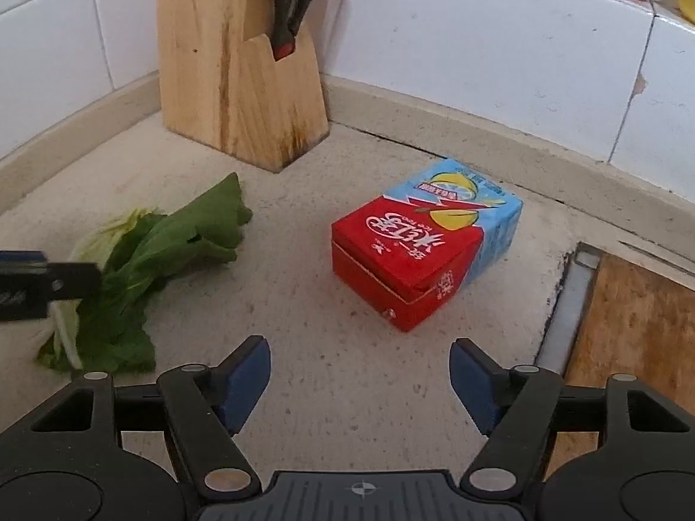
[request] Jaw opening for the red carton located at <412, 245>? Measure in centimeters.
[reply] 7.1
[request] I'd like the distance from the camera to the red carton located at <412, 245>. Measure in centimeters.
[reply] 24.2
